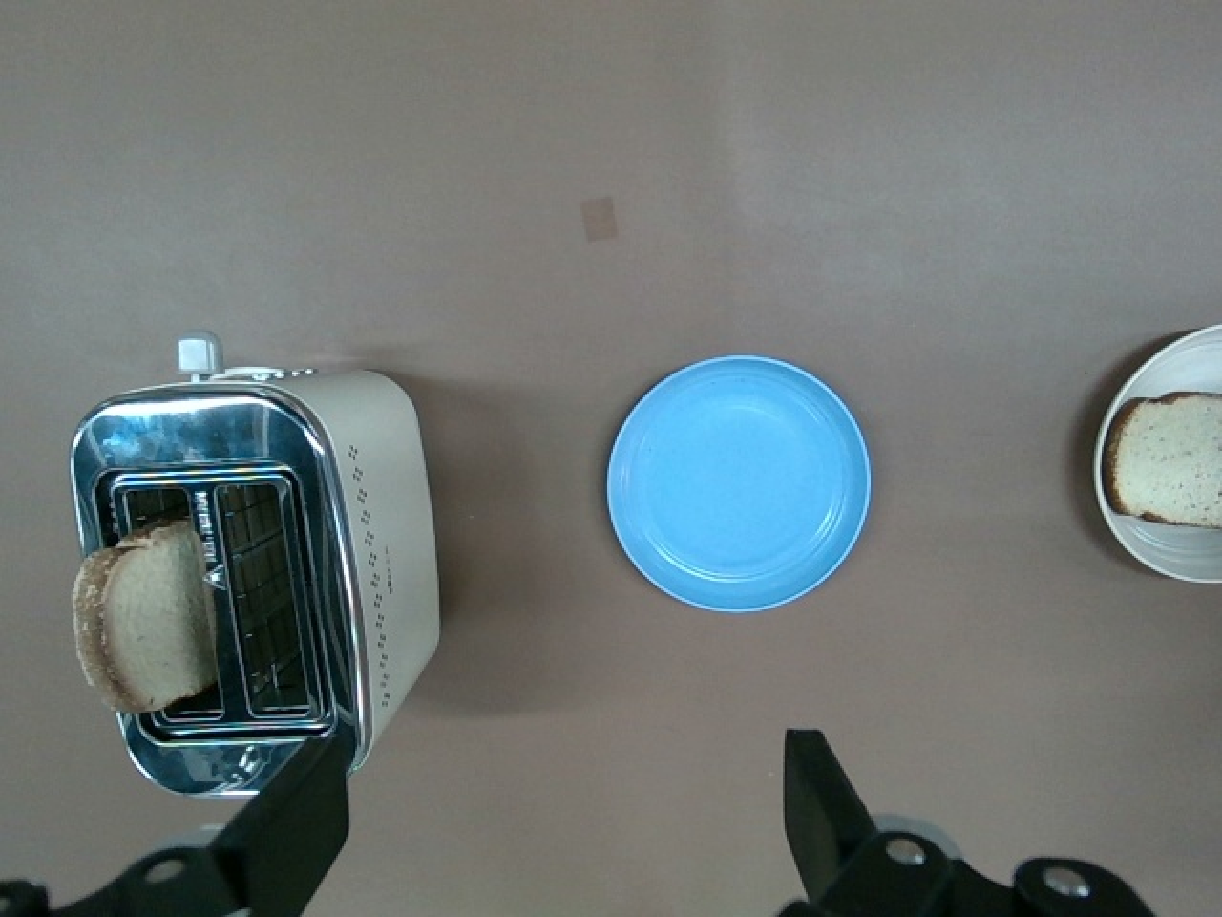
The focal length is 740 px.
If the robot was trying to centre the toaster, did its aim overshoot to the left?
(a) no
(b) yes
(a) no
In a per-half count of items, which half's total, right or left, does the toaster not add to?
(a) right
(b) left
(a) right
